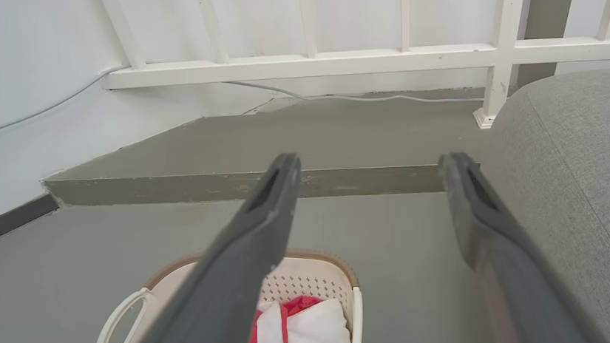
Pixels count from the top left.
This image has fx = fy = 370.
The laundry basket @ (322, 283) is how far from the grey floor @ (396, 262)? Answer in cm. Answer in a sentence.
The actual distance between the grey floor @ (396, 262) and the laundry basket @ (322, 283) is close to 16.7 centimetres.
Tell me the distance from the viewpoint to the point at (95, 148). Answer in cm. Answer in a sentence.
The distance from the camera to the point at (95, 148) is 93.2 centimetres.
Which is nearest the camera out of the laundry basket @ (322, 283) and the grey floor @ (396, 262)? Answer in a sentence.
Between the laundry basket @ (322, 283) and the grey floor @ (396, 262), the one closer to the camera is the laundry basket.
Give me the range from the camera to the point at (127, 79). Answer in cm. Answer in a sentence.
Measured from the camera, the point at (127, 79) is 85.3 centimetres away.
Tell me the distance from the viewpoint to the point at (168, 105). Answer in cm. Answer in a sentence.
As far as I can tell, the point at (168, 105) is 98.0 centimetres from the camera.
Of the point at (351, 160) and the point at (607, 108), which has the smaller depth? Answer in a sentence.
In the comparison between the point at (351, 160) and the point at (607, 108), the closer to the camera is the point at (607, 108).
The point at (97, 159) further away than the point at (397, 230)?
yes
